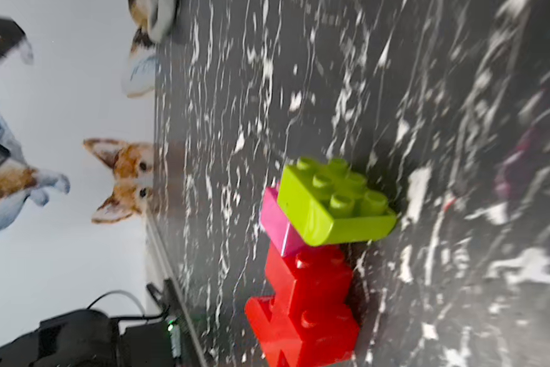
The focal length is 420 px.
How wide is the green brick near 332,207, so I know how far to open the claw? I need it in mm. Number only.
45
